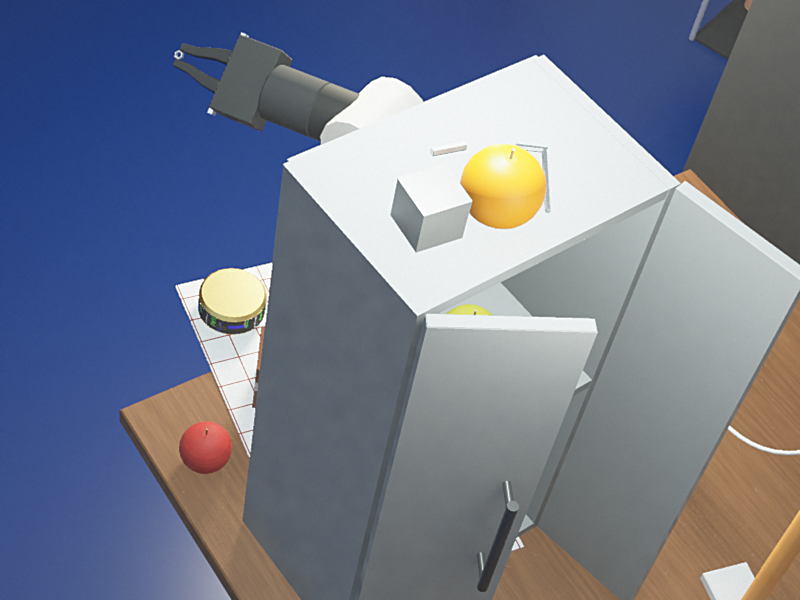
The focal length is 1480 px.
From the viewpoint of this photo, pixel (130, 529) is 2.40 metres away.
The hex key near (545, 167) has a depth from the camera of 1.28 metres.
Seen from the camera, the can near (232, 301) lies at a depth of 1.84 metres.
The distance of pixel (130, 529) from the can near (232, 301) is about 0.71 metres.
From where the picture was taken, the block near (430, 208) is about 1.17 metres away.
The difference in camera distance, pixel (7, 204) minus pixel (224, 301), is 0.97 metres.
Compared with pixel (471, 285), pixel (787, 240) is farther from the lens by 0.85 metres.
